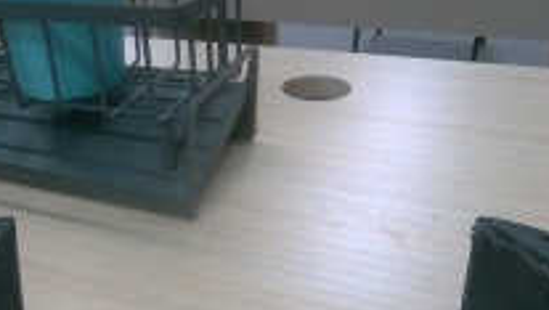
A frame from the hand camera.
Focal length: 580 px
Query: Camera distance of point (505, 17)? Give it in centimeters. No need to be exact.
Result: 162 cm
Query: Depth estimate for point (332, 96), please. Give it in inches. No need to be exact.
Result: 17 in
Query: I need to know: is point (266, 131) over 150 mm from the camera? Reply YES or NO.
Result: YES
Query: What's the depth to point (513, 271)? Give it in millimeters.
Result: 91 mm
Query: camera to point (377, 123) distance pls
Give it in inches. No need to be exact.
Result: 15 in
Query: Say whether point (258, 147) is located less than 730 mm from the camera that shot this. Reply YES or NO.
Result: YES
